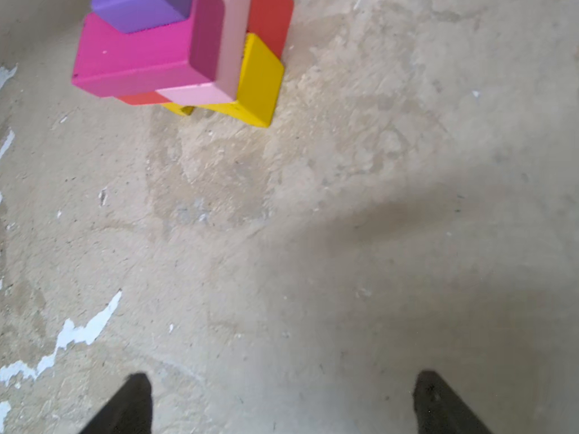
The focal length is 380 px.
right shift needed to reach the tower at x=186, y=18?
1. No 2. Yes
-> 1
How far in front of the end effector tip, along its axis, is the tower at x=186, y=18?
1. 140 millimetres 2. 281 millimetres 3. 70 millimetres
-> 3
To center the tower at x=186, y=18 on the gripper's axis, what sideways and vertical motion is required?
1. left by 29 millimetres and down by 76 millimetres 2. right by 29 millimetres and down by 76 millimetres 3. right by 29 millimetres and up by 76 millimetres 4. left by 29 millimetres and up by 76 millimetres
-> 4
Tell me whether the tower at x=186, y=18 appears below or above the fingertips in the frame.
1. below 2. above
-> 2
